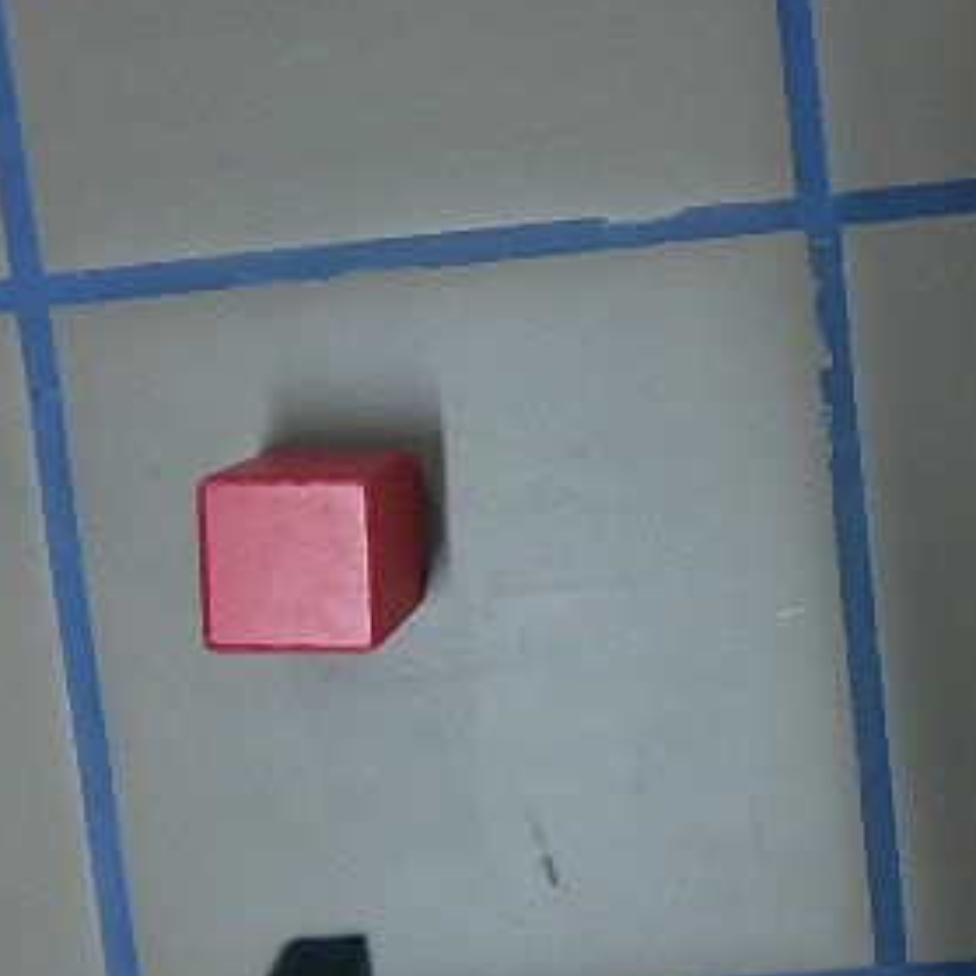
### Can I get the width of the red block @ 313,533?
66 millimeters.

